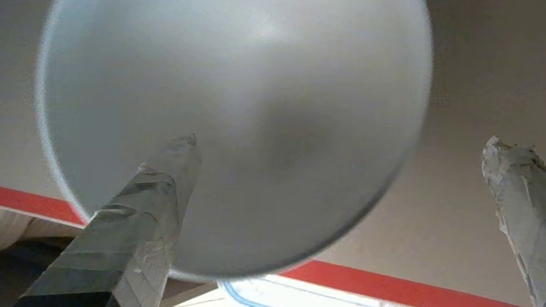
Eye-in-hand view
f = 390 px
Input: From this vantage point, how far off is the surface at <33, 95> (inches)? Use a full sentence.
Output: The depth of the surface at <33, 95> is 8.7 inches.
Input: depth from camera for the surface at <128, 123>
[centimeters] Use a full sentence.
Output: The range from the camera to the surface at <128, 123> is 15.5 centimeters.
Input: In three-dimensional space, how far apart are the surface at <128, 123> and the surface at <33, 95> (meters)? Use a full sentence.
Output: As the crow flies, the surface at <128, 123> to the surface at <33, 95> is 0.099 meters.
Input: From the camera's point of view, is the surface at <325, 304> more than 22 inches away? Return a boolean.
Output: false
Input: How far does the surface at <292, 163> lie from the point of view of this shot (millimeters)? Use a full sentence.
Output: The distance between the lens and the surface at <292, 163> is 161 millimeters.
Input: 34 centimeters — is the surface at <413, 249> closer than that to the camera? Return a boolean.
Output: true
